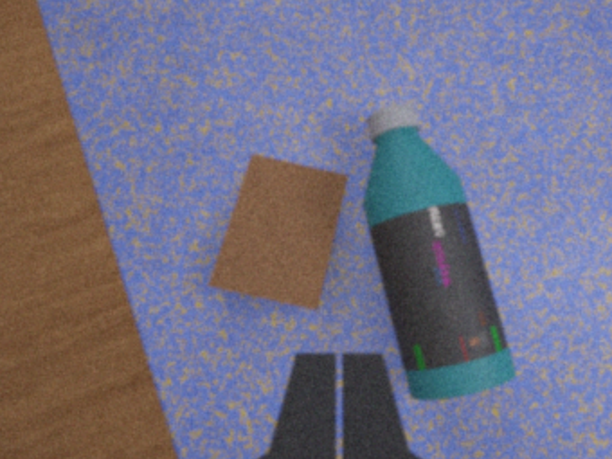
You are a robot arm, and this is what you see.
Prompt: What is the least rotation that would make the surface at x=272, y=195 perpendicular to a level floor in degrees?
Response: 77

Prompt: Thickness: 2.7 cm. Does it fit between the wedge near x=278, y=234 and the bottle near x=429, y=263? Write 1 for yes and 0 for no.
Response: 0

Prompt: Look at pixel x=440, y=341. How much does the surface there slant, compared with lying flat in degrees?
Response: 22

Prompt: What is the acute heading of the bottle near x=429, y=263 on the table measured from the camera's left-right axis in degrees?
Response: 77

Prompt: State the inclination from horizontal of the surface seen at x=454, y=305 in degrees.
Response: 1

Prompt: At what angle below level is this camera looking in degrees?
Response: 81

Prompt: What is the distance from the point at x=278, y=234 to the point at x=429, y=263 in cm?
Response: 9.7

